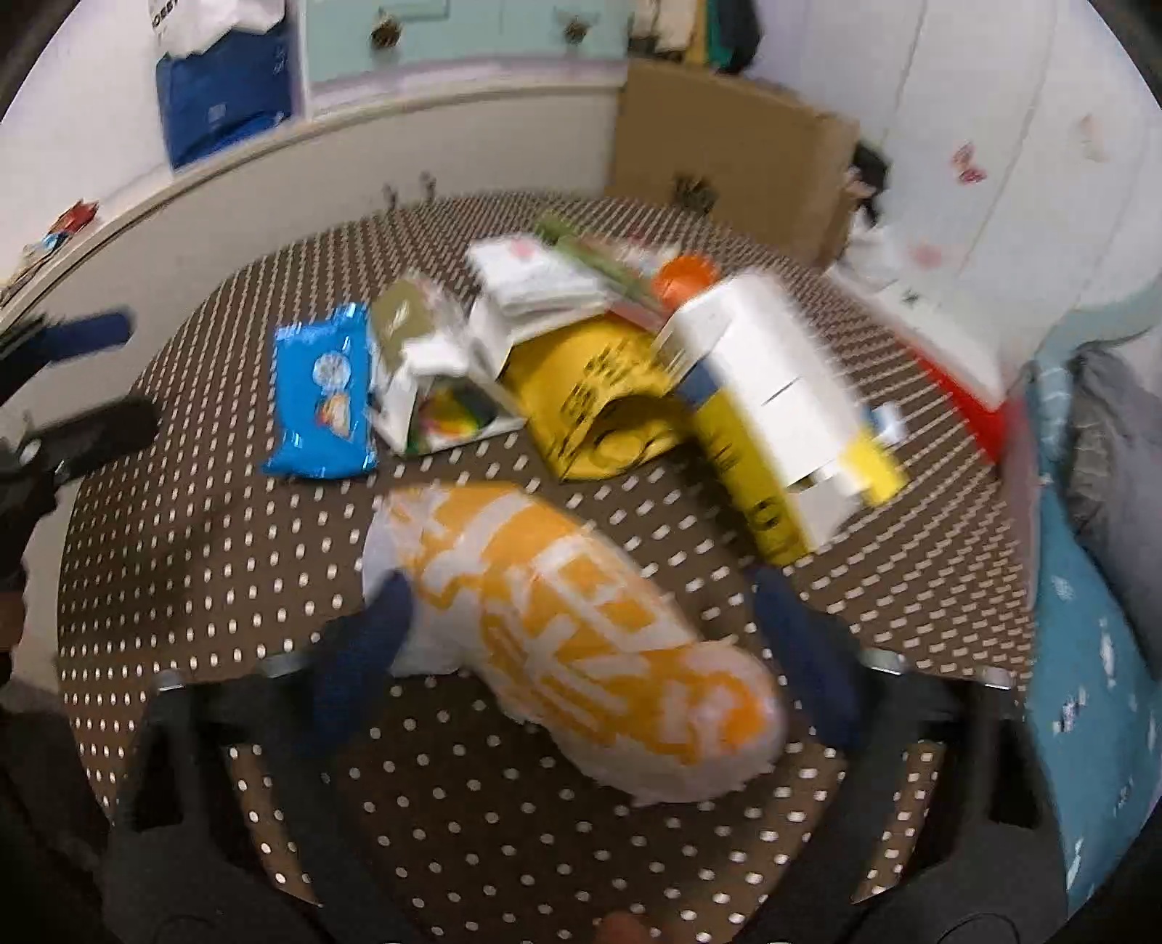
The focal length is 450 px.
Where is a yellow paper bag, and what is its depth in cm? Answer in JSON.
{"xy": [590, 391], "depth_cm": 16.0}
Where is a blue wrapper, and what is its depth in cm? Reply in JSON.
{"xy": [320, 365], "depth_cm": 17.5}
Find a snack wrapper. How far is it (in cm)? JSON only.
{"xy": [526, 597], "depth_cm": 10.0}
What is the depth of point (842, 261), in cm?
107.4
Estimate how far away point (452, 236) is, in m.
0.309
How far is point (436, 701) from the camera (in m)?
0.122
